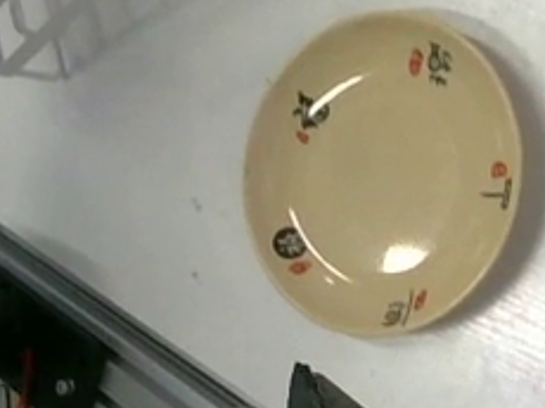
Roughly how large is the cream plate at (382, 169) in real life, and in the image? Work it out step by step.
Real size ≈ 15.0 cm
Edges: (383, 15), (383, 335)
Size in the image = 335 − 15 = 320 px
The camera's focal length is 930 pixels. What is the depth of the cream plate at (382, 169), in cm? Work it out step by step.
Depth = focal length × real size / size in the image = 930 × 15.0 / 320 = 43.6 cm
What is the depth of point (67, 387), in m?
0.61
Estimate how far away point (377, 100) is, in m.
0.45
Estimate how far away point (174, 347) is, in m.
0.56
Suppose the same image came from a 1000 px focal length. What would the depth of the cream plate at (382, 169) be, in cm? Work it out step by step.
Depth = focal length × real size / size in the image = 1000 × 15.0 / 320 = 46.9 cm
